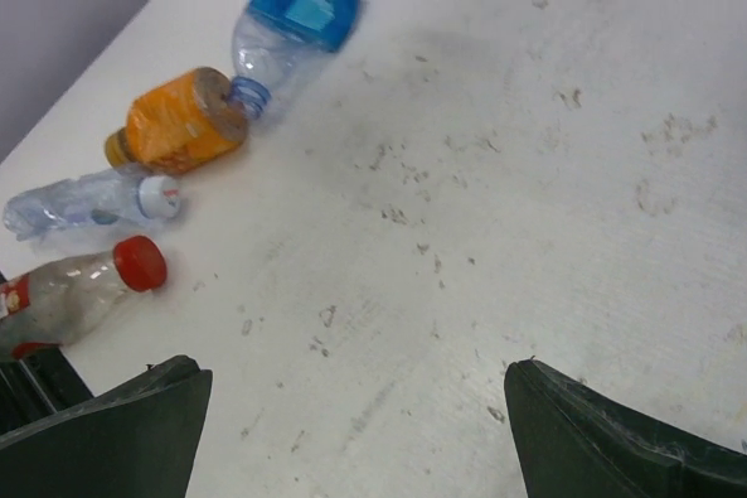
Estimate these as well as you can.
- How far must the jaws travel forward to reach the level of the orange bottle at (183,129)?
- 285 millimeters
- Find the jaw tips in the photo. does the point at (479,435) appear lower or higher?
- Lower
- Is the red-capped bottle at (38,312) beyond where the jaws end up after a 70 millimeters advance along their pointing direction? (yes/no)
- Yes
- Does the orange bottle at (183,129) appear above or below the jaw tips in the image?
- Above
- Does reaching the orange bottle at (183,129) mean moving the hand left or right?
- Left
